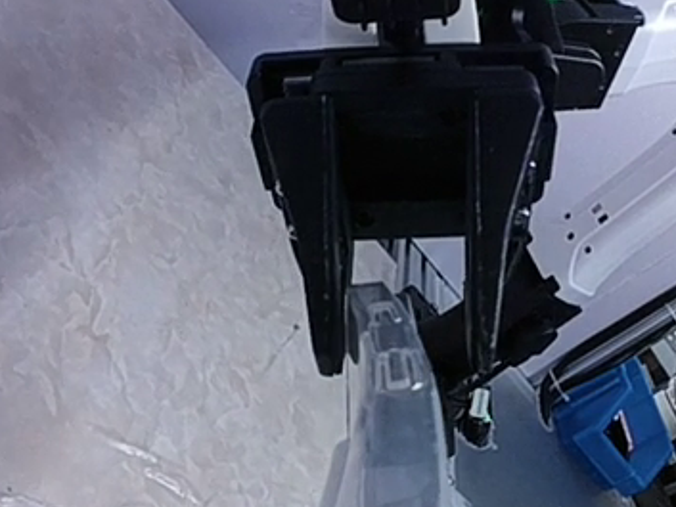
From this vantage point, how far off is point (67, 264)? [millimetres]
325 mm

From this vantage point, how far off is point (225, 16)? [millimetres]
681 mm

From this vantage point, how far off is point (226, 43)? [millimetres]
694 mm

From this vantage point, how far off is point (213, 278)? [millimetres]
425 mm

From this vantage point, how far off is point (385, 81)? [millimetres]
202 mm

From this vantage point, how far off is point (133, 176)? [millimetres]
414 mm

